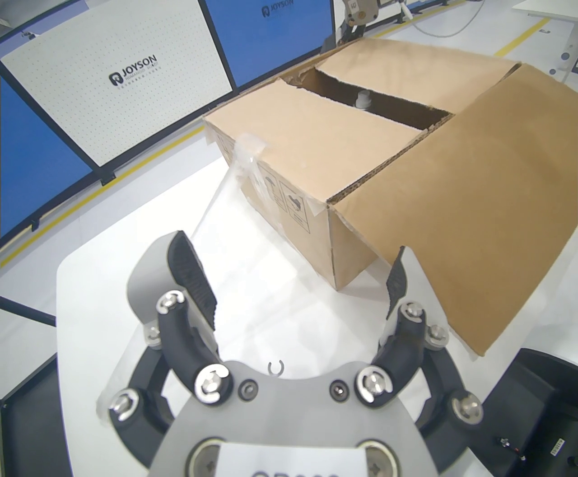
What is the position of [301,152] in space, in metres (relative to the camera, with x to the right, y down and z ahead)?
(0.007, -0.077, 0.190)

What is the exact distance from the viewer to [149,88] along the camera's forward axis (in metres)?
1.758

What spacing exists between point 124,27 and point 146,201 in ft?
4.278

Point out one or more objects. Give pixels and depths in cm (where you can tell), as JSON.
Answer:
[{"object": "small metal ring", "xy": [275, 367]}, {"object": "white bottle cap", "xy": [363, 100], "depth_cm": 30.8}]

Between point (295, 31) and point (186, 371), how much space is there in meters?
3.180

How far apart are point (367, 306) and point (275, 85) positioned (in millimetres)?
312

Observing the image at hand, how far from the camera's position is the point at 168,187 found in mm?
1671

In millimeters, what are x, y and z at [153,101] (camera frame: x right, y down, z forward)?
(-1253, -1220, 1830)

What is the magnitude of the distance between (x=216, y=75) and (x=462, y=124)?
2.563 m

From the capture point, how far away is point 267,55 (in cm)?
221.7

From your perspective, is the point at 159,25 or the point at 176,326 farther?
the point at 159,25

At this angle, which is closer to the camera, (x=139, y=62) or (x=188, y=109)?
(x=139, y=62)

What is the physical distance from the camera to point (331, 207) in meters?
0.148

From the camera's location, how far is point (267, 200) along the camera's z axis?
10.56 inches

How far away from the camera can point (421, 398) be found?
0.203 m

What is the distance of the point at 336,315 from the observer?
0.264m

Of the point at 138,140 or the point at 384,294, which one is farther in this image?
the point at 138,140

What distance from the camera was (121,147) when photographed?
1.851m
